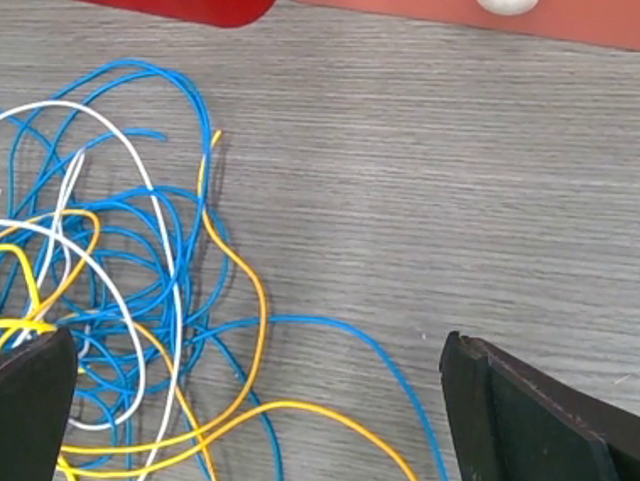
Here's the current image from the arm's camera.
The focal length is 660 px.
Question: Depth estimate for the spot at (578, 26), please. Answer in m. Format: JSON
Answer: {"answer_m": 0.262}

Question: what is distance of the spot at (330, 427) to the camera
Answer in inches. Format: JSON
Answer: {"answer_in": 10.0}

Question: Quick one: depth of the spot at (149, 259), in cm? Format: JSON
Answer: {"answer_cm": 28.0}

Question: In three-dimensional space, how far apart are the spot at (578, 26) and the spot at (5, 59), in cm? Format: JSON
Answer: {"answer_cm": 25.6}

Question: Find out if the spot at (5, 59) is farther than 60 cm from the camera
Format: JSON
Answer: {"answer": false}

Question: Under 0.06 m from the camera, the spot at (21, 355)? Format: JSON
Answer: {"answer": false}

